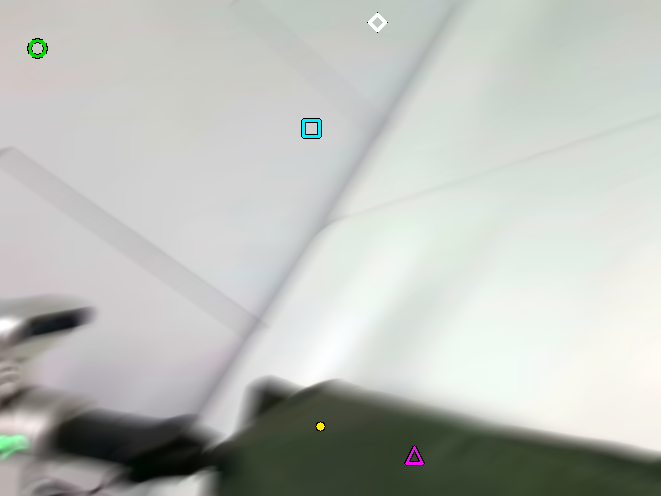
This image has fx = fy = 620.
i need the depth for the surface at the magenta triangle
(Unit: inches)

The camera is 15.4 inches from the surface at the magenta triangle.

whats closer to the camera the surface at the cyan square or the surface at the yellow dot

The surface at the yellow dot is in front.

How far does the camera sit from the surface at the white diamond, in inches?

About 41.3 inches.

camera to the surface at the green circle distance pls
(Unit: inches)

I'd say 32.4 inches.

